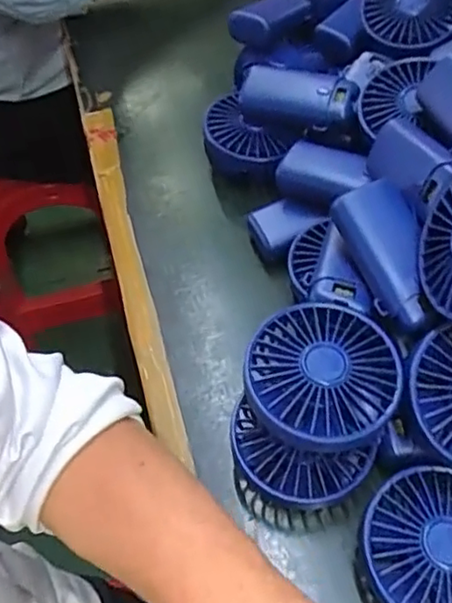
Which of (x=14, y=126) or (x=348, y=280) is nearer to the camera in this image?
(x=348, y=280)

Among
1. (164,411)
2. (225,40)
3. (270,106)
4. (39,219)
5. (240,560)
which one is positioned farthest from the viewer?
(39,219)

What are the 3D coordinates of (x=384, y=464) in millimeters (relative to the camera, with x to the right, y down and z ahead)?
(98, 101, 376)

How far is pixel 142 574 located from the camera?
12.95 inches

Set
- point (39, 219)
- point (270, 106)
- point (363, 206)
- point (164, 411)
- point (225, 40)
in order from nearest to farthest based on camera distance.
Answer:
1. point (363, 206)
2. point (164, 411)
3. point (270, 106)
4. point (225, 40)
5. point (39, 219)

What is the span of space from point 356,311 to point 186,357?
0.138 m

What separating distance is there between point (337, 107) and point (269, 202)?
0.089 m

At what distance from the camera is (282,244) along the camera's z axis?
473mm

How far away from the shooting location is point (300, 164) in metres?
0.462

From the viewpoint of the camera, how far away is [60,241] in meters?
1.356

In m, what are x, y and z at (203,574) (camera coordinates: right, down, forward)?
(-0.010, 0.136, 0.311)

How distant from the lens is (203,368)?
44.2cm

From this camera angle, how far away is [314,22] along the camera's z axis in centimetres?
56.6

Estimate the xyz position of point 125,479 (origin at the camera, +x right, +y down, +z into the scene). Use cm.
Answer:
(-5.4, 9.7, 34.2)

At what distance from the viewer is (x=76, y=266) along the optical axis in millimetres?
1396

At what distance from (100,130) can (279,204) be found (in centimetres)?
20.7

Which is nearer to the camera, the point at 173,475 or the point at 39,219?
the point at 173,475

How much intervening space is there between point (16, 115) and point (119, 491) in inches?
24.51

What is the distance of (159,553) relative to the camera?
0.326 m

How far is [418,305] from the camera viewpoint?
0.355 m

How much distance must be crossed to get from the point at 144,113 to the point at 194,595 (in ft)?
1.447

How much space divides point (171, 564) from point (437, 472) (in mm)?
158
